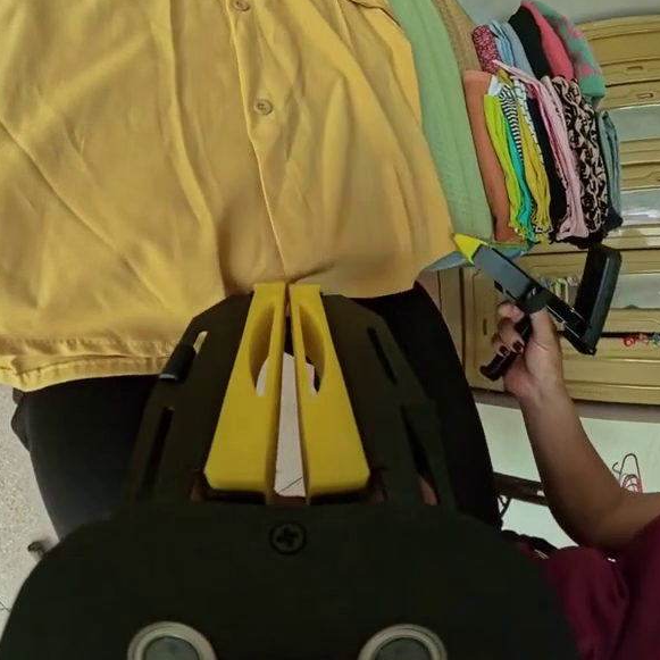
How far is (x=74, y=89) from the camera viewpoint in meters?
0.11

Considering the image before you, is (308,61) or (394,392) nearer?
(394,392)

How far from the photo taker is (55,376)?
12.6 cm

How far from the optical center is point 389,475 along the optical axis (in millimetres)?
67

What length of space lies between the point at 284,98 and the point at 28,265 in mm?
220

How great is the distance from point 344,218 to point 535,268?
4.641 ft

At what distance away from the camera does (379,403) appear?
0.266 feet

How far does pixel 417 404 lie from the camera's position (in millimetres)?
82

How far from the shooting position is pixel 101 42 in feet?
0.37

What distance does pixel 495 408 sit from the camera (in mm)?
1569

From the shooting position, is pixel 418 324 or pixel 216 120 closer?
pixel 216 120

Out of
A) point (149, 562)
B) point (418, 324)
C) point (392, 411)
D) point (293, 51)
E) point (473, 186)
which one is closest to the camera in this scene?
point (149, 562)

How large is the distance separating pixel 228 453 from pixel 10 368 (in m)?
0.15

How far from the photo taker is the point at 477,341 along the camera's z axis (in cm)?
163.9

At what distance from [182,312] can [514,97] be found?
0.79 metres

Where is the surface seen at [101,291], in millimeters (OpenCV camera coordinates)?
(-116, -18, 135)

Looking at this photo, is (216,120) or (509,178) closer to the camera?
(216,120)

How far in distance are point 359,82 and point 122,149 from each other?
0.25 m

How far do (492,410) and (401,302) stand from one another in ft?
5.04

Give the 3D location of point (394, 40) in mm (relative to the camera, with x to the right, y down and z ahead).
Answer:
(108, -401, 333)

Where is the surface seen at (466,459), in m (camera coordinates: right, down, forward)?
(0.150, 0.141, 0.322)

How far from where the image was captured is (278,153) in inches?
8.28

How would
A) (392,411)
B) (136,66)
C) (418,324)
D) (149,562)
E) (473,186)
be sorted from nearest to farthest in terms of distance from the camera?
(149,562) < (392,411) < (136,66) < (418,324) < (473,186)
